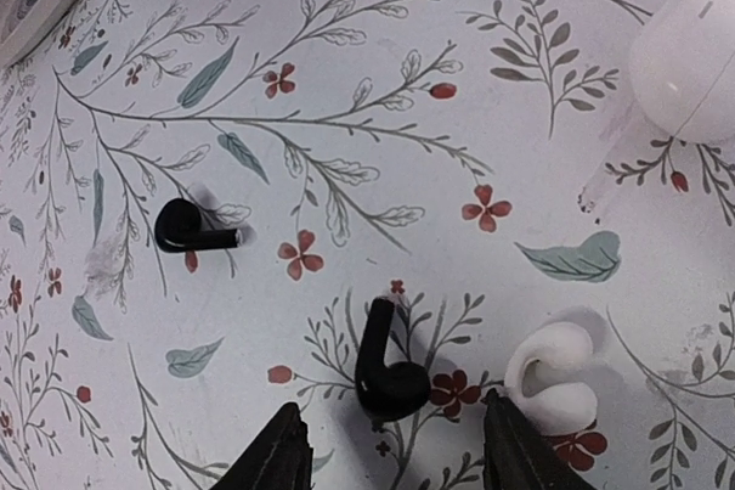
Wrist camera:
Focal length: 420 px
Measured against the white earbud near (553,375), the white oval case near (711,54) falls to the right in the image.
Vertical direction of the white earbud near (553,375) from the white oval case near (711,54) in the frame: down
